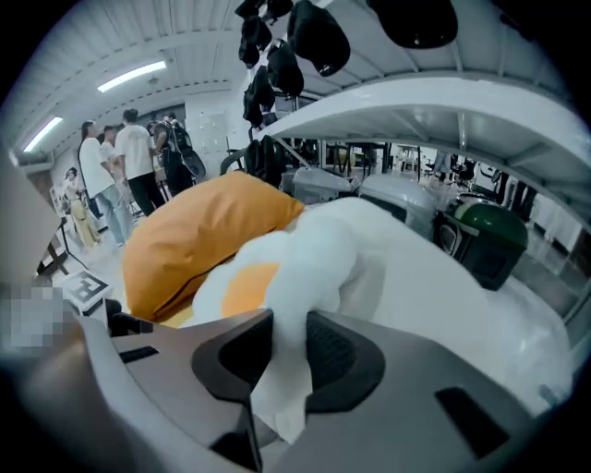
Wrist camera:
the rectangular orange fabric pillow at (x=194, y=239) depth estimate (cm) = 26
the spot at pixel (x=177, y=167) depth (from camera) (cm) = 148
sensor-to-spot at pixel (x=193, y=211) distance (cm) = 29
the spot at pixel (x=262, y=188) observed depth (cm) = 35
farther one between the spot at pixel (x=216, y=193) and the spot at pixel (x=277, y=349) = spot at pixel (x=216, y=193)
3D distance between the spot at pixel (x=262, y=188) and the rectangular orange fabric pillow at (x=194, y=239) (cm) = 21
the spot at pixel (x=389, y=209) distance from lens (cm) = 42
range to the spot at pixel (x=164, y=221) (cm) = 27
